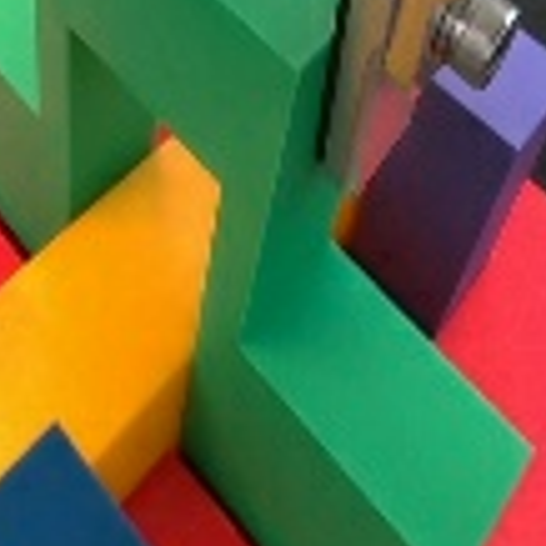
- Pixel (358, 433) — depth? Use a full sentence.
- Measured from the camera, pixel (358, 433) is 14.5 centimeters away.
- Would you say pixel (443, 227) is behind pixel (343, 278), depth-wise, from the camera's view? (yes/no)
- Yes
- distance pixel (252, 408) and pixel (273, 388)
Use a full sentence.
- The vector from pixel (252, 408) to pixel (273, 388) has a length of 1.0 centimeters.
